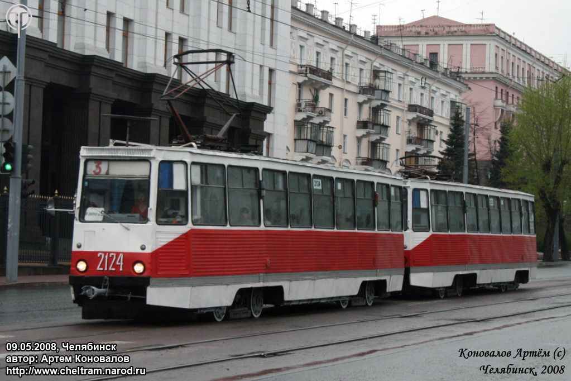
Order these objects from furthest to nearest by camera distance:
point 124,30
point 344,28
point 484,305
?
1. point 344,28
2. point 124,30
3. point 484,305

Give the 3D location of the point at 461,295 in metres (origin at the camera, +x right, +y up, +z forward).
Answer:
(4.72, -2.81, 26.20)

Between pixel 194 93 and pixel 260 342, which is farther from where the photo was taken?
pixel 194 93

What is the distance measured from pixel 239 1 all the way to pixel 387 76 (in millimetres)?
24162

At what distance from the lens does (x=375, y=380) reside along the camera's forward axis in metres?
10.5

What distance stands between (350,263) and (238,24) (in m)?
28.1

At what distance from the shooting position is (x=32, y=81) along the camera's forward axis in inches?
1293

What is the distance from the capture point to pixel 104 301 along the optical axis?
14953mm

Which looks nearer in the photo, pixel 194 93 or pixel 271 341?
pixel 271 341

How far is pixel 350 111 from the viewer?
65.2 metres

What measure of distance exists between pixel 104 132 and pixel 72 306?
18353mm

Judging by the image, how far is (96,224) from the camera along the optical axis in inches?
595

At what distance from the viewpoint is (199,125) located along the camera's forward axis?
43406 millimetres

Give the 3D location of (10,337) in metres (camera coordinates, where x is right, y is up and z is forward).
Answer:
(-3.71, -1.97, 13.15)

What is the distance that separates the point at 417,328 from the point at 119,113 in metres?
26.3

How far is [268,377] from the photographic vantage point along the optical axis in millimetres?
10461

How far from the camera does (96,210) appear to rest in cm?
1526

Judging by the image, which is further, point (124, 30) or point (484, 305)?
point (124, 30)

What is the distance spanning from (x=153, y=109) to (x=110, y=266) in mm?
25027

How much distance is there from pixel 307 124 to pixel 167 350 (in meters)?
46.9

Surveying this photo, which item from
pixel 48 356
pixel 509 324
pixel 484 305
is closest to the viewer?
pixel 48 356

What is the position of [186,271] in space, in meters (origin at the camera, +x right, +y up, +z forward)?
(-1.55, -1.27, 15.29)

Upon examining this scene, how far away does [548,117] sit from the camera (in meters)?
59.8
